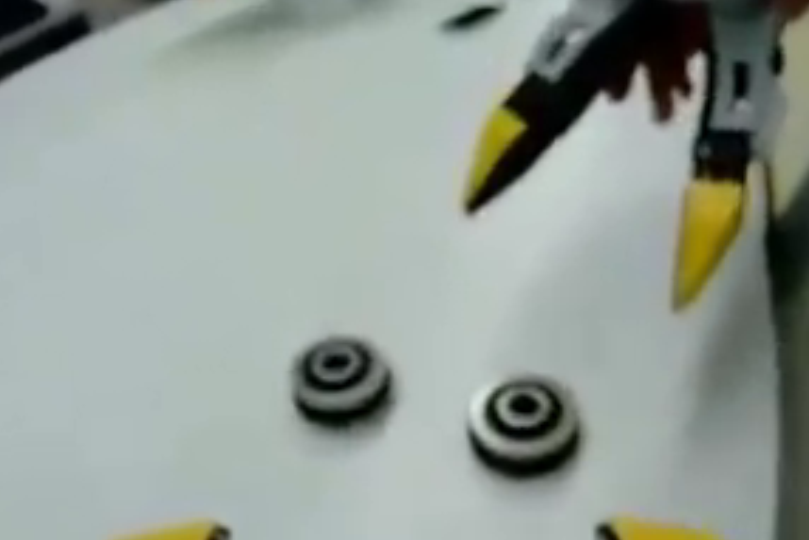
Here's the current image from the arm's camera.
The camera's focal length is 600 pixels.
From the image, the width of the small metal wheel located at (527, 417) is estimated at 42mm.
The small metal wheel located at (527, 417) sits 217mm from the camera.
